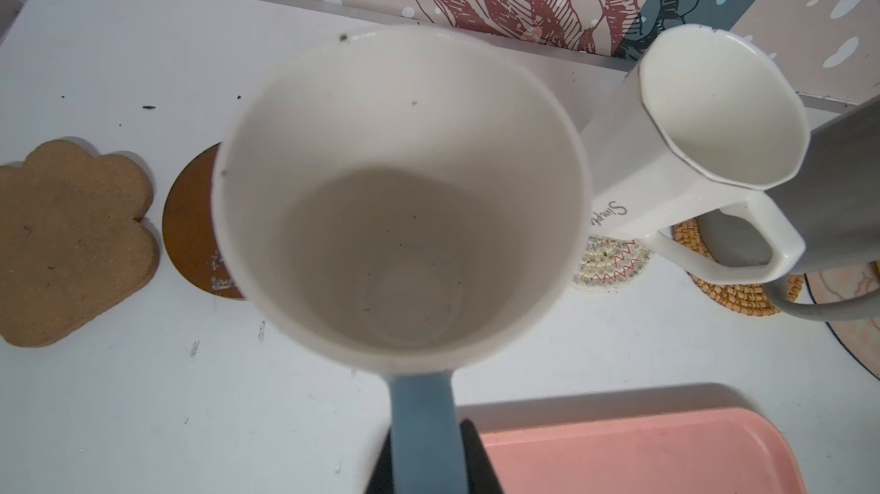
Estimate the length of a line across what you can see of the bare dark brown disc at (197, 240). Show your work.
Actual size ~ 8.3 cm
Opposite edges: (186, 166), (206, 291)
Apparent size = sqrt((206 - 186)**2 + (291 - 166)**2) = 127 px
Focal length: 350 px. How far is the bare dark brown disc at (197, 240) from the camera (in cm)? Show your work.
Depth = focal length * actual size / apparent size = 350 * 8.3 / 127 = 22.9 cm
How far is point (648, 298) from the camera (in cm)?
25.5
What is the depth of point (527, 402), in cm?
22.4
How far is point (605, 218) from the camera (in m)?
0.209
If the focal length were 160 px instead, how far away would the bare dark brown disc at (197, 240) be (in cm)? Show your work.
Depth = focal length * actual size / apparent size = 160 * 8.3 / 127 = 10.5 cm
